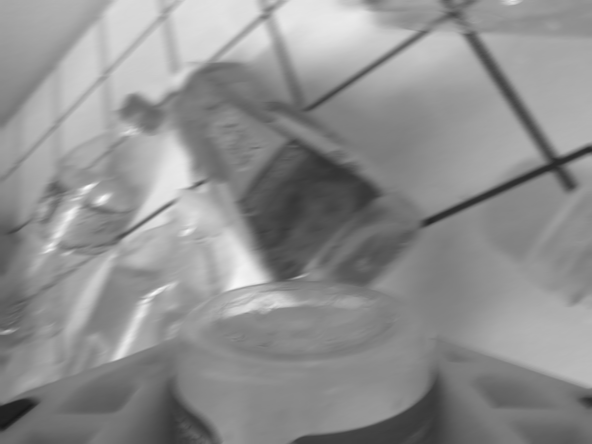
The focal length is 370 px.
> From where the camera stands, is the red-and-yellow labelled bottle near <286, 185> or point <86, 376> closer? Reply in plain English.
That's point <86, 376>.
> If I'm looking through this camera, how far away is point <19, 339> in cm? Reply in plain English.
About 34.0 centimetres.
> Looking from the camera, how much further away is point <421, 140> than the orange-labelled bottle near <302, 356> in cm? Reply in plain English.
by 12.3 centimetres
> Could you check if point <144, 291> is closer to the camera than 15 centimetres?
no
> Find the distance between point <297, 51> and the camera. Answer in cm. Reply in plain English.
Its depth is about 24.9 centimetres.
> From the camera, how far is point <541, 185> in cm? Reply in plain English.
Somewhere near 15.6 centimetres.
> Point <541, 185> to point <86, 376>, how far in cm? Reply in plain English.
It comes to 17.6 centimetres.
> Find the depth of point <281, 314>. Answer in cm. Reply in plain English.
About 8.5 centimetres from the camera.
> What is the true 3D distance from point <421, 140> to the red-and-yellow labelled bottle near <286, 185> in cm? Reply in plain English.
About 8.6 centimetres apart.
